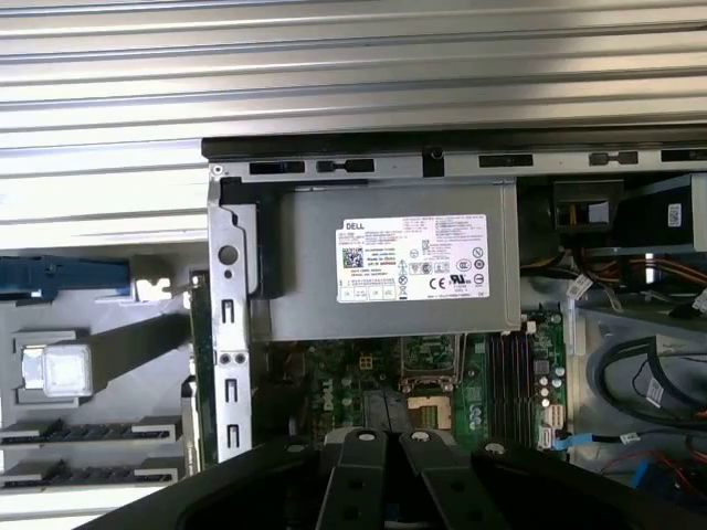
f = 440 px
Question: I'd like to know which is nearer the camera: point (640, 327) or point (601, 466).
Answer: point (640, 327)

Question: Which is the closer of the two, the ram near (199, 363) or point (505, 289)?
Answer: point (505, 289)

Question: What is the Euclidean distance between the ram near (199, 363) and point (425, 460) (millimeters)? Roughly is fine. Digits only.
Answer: 235

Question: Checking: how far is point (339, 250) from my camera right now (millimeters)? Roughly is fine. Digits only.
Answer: 223

